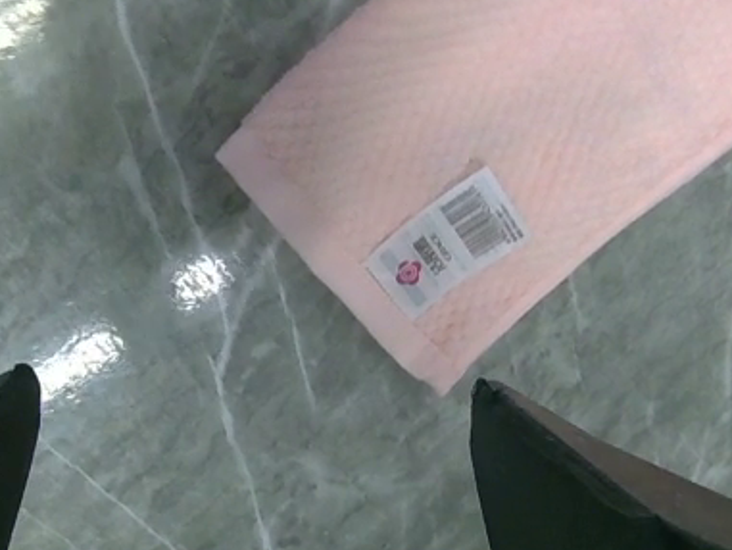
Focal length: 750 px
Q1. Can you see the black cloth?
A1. no

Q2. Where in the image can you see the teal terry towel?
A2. not found

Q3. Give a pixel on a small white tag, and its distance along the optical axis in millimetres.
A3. x=448, y=235, 257 mm

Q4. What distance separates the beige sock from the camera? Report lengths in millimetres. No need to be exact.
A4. no beige sock visible

